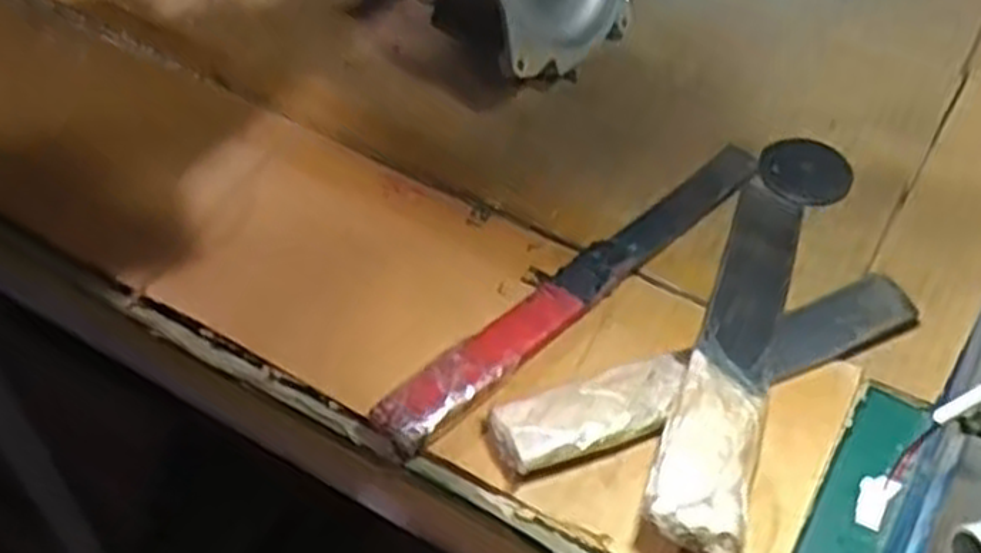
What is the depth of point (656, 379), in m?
0.41
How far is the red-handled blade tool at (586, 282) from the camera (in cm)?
45.1
